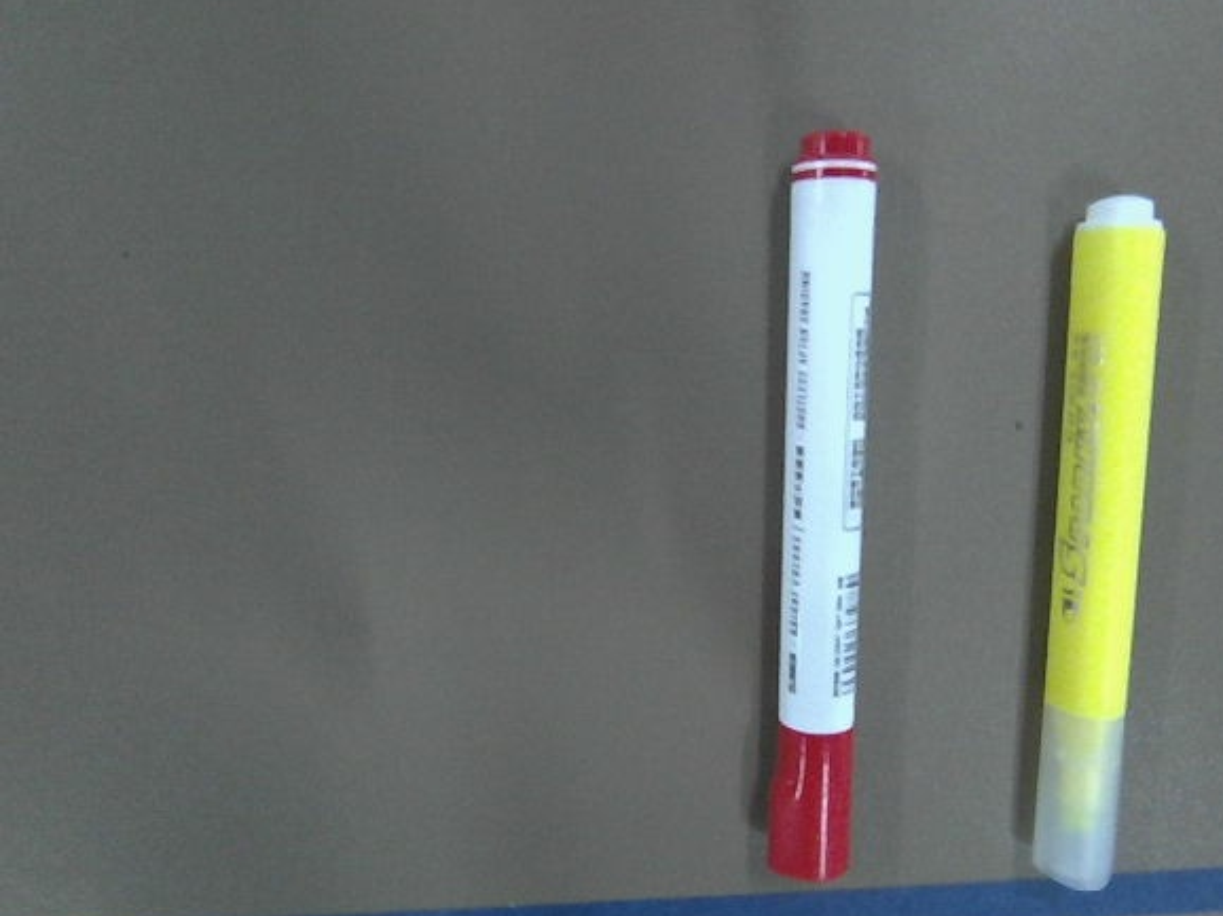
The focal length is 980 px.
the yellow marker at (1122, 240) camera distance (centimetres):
17.9
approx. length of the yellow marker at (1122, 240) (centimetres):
13.3
